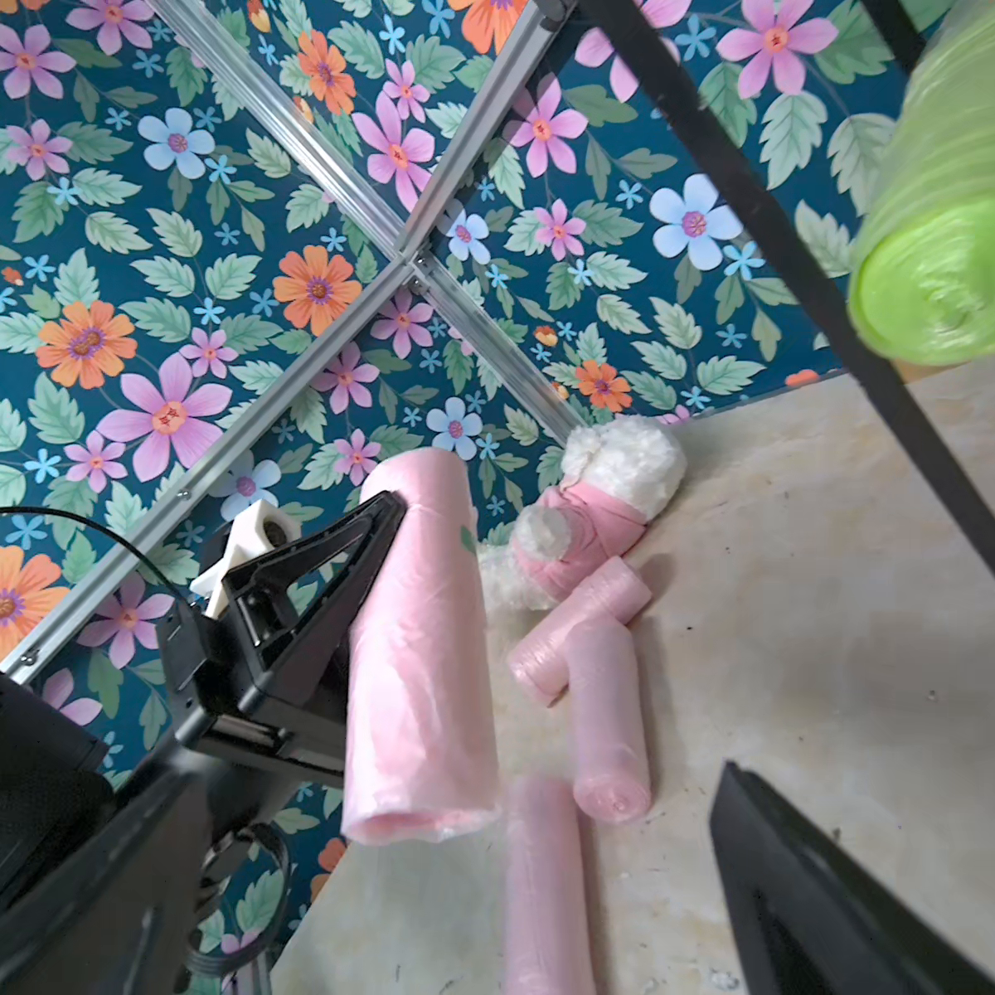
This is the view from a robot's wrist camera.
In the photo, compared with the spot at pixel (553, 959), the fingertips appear higher.
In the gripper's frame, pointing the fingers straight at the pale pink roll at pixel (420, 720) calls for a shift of 0.01 m left and 0.04 m down.
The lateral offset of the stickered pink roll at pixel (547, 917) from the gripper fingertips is 0.06 m right.
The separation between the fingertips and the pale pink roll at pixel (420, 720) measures 0.07 m.
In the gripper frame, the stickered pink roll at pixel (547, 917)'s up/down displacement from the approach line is 0.25 m down.
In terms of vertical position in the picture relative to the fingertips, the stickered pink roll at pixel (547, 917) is further down.
